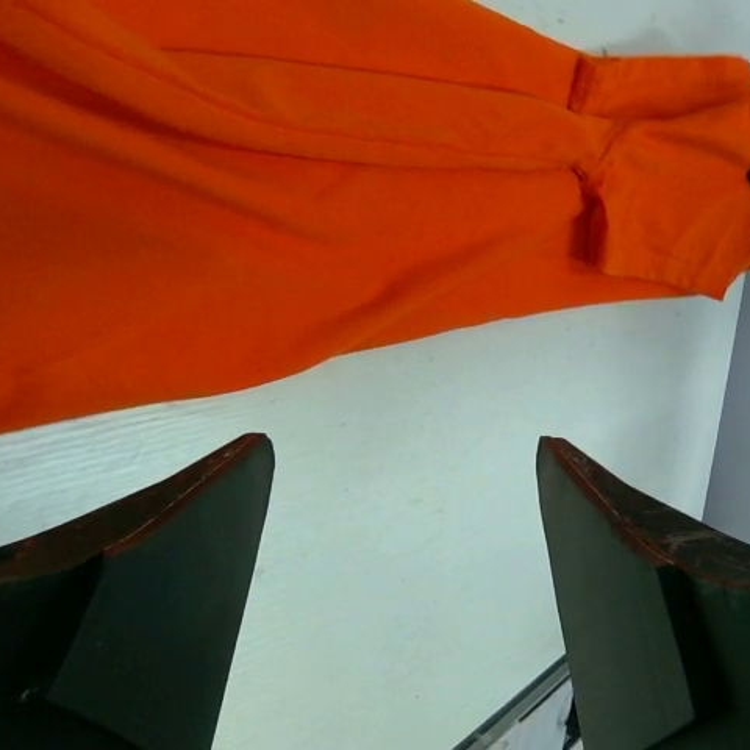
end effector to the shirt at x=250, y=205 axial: 0.11 m.
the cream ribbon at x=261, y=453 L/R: No cream ribbon in view.
